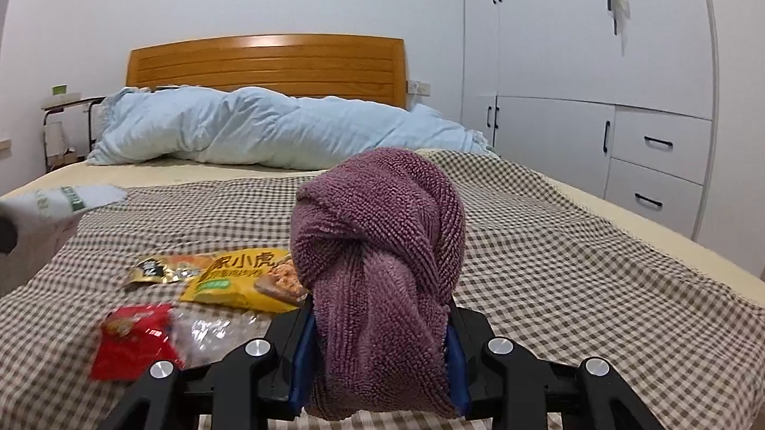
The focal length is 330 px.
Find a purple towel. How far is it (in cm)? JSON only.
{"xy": [383, 253], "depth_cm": 8.8}
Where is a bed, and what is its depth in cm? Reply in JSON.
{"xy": [570, 275], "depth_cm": 33.7}
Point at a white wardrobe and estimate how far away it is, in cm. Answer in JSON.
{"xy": [597, 61], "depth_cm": 100.3}
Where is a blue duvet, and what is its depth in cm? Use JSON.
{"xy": [275, 130], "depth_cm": 81.8}
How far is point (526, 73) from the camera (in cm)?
146.0
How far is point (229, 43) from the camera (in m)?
1.648
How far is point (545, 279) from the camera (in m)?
0.330
